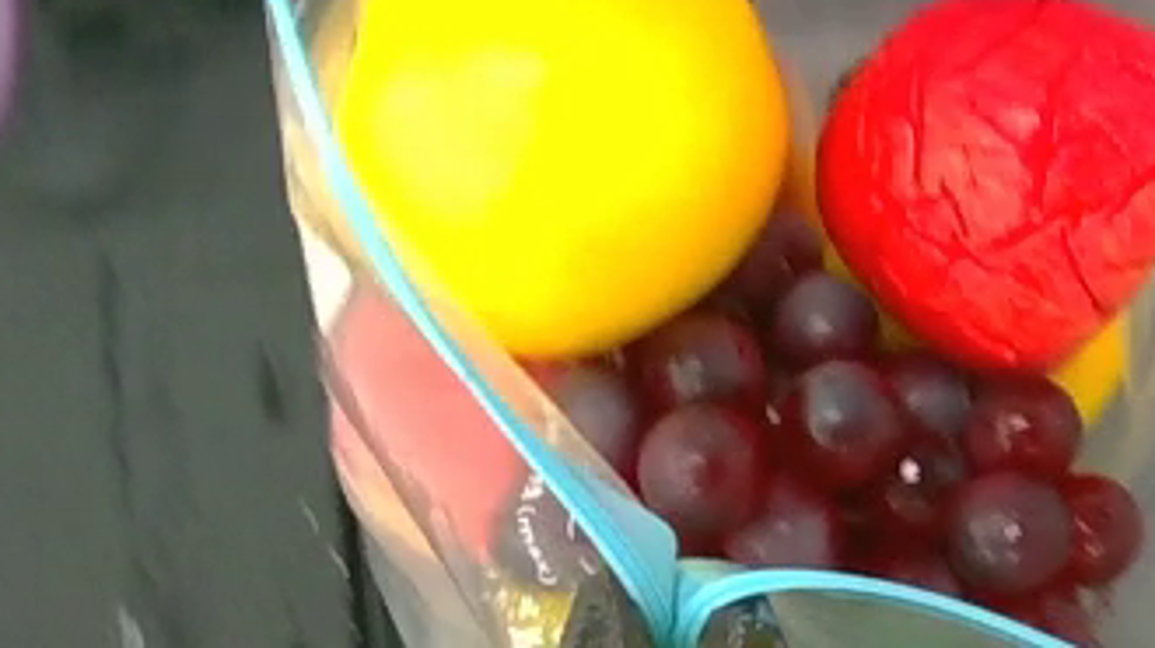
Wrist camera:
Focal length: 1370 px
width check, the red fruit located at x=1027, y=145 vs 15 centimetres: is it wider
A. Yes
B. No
B
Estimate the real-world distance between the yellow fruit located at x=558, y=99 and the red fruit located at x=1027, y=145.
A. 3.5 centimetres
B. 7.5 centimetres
B
